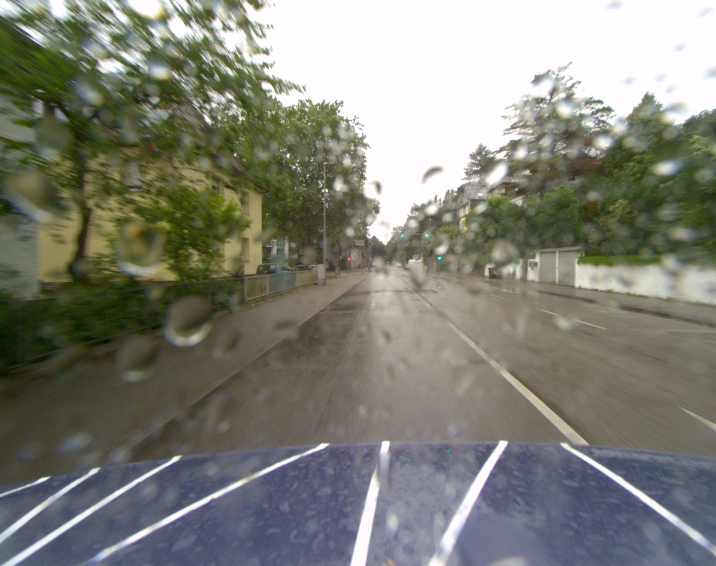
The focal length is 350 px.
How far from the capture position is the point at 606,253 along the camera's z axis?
16.2m

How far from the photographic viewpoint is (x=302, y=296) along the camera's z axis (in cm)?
1657

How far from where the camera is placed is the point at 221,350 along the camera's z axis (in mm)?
7038

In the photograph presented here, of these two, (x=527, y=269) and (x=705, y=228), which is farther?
(x=527, y=269)

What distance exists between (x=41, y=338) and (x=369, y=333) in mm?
5643

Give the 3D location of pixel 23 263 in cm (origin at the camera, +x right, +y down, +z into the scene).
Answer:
(-789, -49, 901)

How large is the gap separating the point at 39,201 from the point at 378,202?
1423 inches

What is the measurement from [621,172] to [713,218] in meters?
21.8

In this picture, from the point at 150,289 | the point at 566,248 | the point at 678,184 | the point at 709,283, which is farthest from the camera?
the point at 566,248

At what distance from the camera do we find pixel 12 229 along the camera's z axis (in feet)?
17.7

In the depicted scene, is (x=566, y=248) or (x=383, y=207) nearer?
(x=566, y=248)

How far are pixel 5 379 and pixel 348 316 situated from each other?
7449mm

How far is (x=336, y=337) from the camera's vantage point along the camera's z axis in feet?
27.0

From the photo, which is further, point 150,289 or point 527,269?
point 527,269

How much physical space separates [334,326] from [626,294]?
14.1 meters

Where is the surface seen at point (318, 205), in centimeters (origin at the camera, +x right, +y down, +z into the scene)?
(-359, -732, 3304)

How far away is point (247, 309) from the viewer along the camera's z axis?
12134 mm

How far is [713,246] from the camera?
1055 cm

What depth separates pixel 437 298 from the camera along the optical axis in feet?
45.9

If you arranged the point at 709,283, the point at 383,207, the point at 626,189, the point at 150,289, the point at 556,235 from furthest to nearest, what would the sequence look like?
the point at 383,207
the point at 556,235
the point at 626,189
the point at 709,283
the point at 150,289

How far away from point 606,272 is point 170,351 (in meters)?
18.6

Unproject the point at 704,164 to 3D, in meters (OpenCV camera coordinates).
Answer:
(12.48, -4.25, 11.28)

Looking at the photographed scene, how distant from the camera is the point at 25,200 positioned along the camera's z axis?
5.51 m
